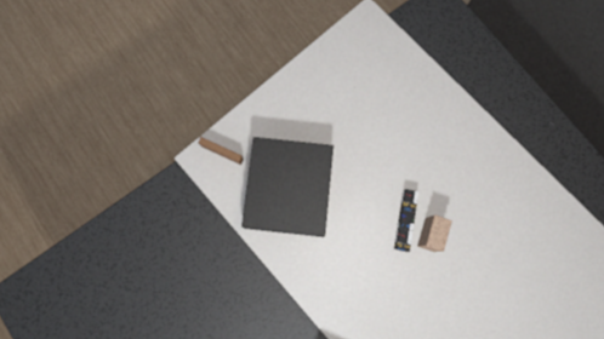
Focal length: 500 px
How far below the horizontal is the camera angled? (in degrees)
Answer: 80
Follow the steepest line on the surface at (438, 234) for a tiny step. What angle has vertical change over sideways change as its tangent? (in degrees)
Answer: 1
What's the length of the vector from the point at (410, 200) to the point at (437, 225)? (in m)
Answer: 0.06
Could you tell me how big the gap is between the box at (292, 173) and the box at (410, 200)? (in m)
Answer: 0.10
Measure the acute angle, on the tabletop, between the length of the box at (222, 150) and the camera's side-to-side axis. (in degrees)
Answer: 25
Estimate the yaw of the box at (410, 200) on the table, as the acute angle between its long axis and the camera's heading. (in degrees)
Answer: 7
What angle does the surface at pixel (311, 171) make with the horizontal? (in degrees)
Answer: 0
